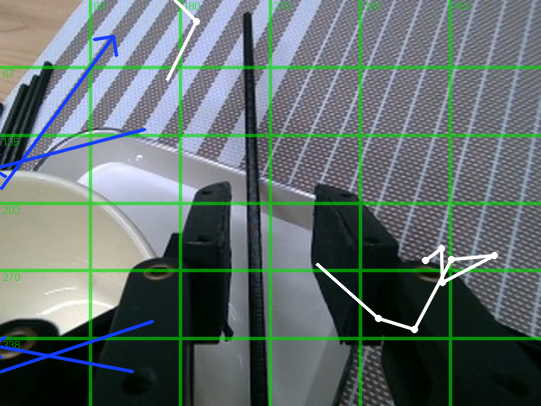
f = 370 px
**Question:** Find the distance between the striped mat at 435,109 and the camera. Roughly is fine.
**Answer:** It's roughly 17 centimeters from the lens.

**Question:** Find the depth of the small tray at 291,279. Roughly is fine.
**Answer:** The camera is 15 centimeters from the small tray at 291,279.

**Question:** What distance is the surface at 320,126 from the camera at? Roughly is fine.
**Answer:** Close to 17 centimeters.

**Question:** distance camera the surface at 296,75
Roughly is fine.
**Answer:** Somewhere near 19 centimeters.

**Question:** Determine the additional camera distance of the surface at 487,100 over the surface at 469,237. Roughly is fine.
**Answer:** It's 2 centimeters deeper.

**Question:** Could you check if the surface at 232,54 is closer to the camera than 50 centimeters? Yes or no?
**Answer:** Yes

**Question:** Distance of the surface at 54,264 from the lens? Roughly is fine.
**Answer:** That's 13 centimeters.

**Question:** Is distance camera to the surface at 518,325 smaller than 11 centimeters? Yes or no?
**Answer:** No

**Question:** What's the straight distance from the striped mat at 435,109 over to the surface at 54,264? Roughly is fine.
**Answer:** Estimated: 17 centimeters.

